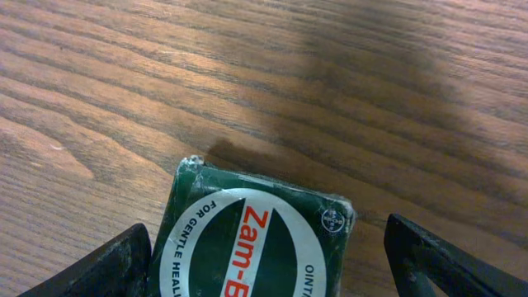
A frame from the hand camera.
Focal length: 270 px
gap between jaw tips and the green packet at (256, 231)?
11 mm
